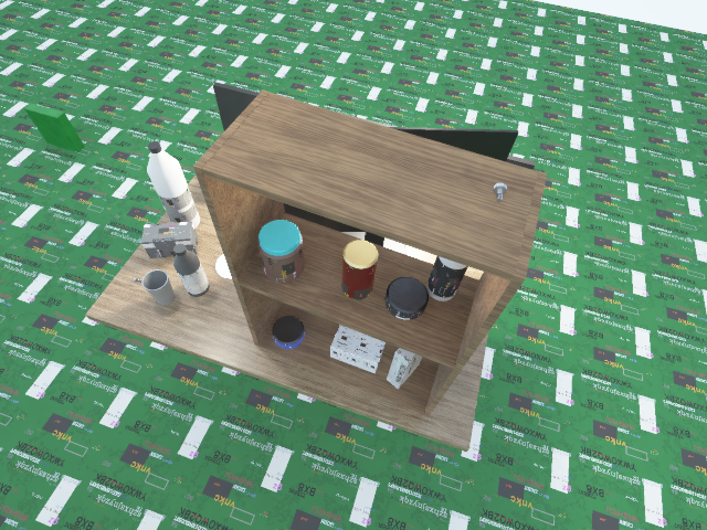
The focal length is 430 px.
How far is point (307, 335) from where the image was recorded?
1168mm

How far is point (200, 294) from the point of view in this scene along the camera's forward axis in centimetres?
122.9

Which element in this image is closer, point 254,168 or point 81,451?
point 254,168

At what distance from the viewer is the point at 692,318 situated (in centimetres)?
229.0

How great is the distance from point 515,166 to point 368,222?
262 millimetres

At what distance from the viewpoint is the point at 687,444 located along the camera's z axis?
1.917 m

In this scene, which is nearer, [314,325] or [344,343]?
[344,343]

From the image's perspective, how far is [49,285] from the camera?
2219 millimetres

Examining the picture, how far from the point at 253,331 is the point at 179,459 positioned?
1060 millimetres

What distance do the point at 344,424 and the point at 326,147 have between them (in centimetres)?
151.5

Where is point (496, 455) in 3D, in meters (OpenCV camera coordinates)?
(0.619, 0.824, 1.852)

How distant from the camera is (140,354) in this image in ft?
6.663

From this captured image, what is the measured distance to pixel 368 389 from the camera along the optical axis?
1.091 metres

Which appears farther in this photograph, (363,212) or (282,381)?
(282,381)

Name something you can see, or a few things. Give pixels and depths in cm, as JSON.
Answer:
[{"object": "cup", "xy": [156, 282], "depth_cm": 119.3}, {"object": "can", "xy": [358, 268], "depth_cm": 78.0}, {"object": "jar", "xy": [281, 251], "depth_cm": 80.3}]

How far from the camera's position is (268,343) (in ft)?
3.767

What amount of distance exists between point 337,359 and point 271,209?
447 millimetres

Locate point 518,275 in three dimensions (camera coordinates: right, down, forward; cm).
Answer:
(21.1, 1.3, 54.8)
